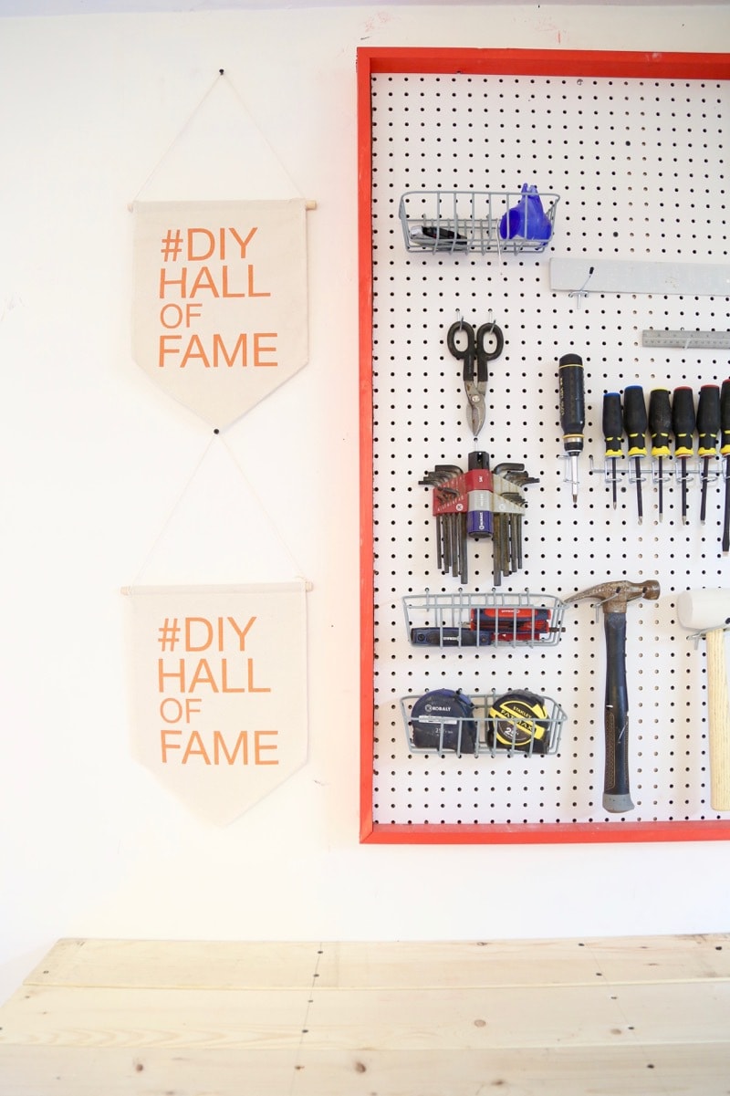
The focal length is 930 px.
- What would the claw hammer near 616,684 measure tip to tip?
[A] 0.7 ft
[B] 1.7 ft
[C] 2.8 ft
[D] 1.1 ft
- D
- What would the screwdriver near 572,411 measure tip to tip?
[A] 0.7 ft
[B] 1.0 ft
- A
- What would the wire basket near 484,729 measure tip to tip?
[A] 1.0 ft
[B] 0.5 ft
[C] 1.5 ft
[D] 0.7 ft
- D
- What would the wooden dowel on banner near 307,205 measure tip to tip?
[A] 0.4 ft
[B] 0.9 ft
- B
- For my lab report, what is the width of the screwdriver near 572,411?
[A] 0.1 ft
[B] 0.2 ft
[C] 0.4 ft
[D] 0.8 ft
- A
- How far would I have to move to get from the wooden dowel on banner near 307,205 to the wire basket near 484,729 in a straight line?
[A] 1.7 ft
[B] 4.2 ft
[C] 2.7 ft
- C
